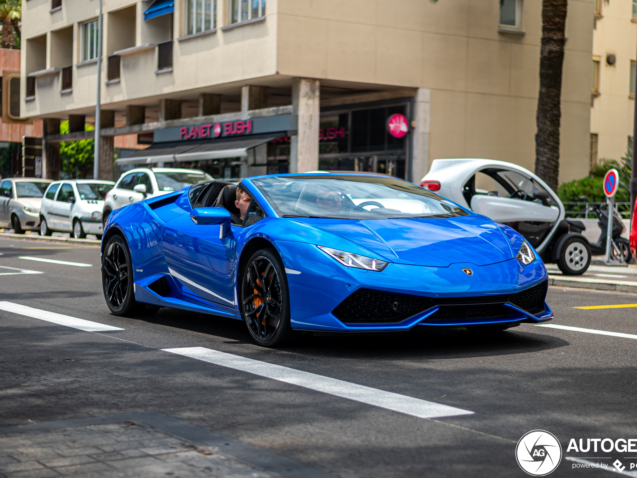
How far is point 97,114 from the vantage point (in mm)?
37543

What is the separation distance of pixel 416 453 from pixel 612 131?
4279cm

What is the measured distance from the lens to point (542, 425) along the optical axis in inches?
174

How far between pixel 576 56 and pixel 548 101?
929 cm

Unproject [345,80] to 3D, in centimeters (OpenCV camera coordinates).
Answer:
(82, -473, 2856)

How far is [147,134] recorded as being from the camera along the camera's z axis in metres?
40.6

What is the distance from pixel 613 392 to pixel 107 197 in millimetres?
20857

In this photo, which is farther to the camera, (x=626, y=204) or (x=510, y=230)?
(x=626, y=204)

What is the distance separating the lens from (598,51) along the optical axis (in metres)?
43.6

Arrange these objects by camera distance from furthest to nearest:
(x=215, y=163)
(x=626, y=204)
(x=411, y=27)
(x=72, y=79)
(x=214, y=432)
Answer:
(x=72, y=79) → (x=215, y=163) → (x=411, y=27) → (x=626, y=204) → (x=214, y=432)

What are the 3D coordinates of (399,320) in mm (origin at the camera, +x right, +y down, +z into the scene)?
(533, 533, 6265)

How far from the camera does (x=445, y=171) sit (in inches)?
593

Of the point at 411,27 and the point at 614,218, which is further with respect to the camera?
the point at 411,27

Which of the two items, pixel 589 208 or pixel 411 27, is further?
pixel 411 27

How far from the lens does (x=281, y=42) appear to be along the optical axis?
2762cm

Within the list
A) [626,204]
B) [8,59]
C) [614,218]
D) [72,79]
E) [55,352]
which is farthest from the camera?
[8,59]

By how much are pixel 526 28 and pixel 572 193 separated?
8.78 metres

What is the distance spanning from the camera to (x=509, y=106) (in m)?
31.1

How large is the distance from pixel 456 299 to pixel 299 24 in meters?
22.6

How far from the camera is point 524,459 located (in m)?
3.84

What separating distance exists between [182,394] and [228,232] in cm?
230

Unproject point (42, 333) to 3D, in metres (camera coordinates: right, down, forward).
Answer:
(-2.19, 0.75, 7.64)

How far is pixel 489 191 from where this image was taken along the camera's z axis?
15438mm
